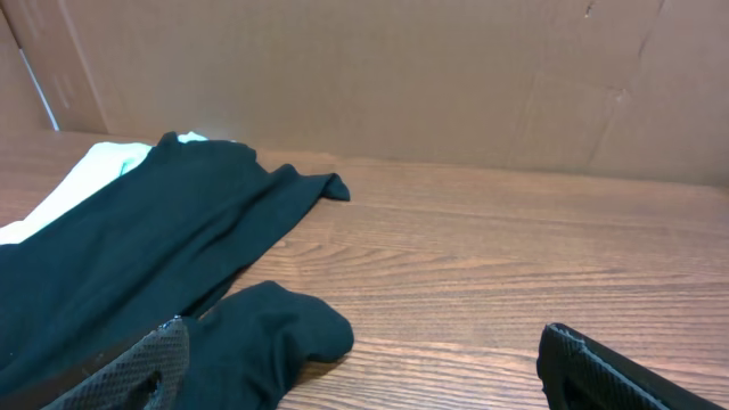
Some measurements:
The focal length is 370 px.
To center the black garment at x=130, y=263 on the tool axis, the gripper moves 20.5 cm left and 11.4 cm down.
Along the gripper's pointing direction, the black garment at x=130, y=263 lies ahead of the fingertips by 19.4 cm.
